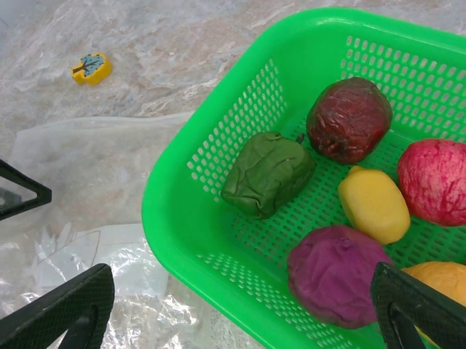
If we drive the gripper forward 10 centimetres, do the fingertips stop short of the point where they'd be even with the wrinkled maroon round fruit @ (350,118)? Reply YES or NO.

YES

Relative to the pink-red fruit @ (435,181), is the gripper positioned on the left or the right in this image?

left

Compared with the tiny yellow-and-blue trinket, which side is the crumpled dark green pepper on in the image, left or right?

right

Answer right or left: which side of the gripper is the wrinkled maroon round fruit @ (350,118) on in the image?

right

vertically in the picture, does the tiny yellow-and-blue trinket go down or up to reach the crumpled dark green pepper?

down

